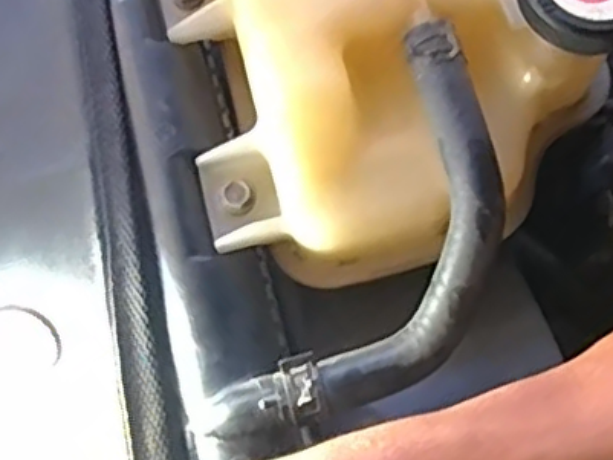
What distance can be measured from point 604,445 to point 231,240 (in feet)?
0.502

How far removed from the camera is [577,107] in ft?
1.155

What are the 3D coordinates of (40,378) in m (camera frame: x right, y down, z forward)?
(-0.093, 0.052, 0.316)

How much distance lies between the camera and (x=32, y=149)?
341 millimetres

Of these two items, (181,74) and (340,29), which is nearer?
(340,29)

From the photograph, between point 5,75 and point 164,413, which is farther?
point 5,75

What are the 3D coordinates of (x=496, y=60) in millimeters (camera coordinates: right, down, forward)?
(71, -64, 315)

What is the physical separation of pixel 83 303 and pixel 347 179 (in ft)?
0.347

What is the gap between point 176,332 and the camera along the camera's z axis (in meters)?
0.311

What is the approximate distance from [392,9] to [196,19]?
0.080 meters

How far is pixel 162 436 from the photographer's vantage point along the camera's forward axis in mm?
308

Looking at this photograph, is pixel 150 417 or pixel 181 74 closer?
pixel 150 417

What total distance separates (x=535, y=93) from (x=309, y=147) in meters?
0.089

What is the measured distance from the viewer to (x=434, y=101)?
0.971 ft

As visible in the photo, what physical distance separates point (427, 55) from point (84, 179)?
138 mm

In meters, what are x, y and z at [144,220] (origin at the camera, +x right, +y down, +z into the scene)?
(-0.059, -0.004, 0.325)

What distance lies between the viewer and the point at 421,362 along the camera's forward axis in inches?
11.57

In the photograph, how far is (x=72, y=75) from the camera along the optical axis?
344 millimetres

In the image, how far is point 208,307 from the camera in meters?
0.313

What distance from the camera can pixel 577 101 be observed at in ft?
1.156

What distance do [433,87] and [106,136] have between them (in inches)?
5.02
